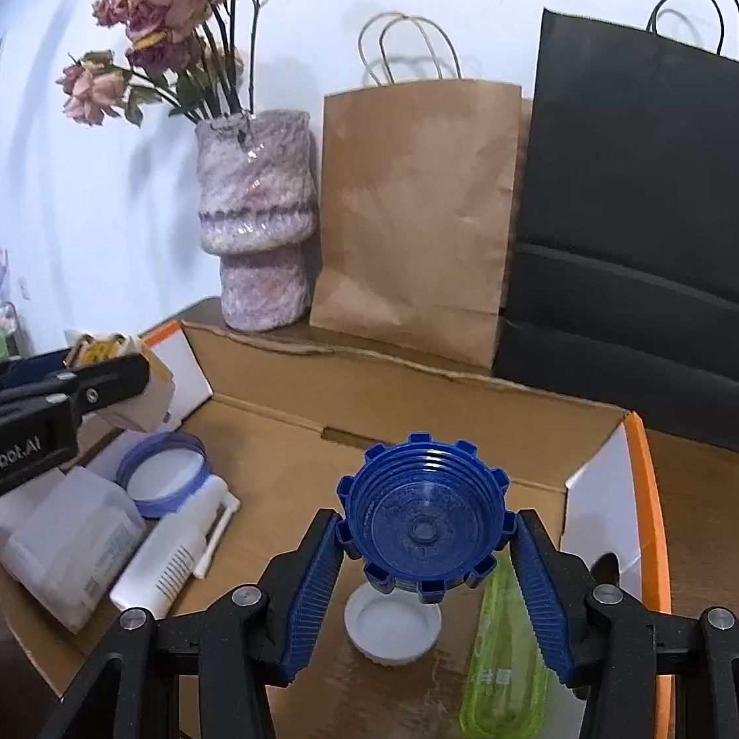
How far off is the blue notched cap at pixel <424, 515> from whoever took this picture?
Around 121 millimetres.

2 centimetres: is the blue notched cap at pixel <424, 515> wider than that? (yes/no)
yes

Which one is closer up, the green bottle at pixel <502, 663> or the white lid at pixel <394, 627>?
The green bottle is closer to the camera.

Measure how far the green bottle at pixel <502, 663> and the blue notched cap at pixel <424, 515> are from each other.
Roughly 69 millimetres.

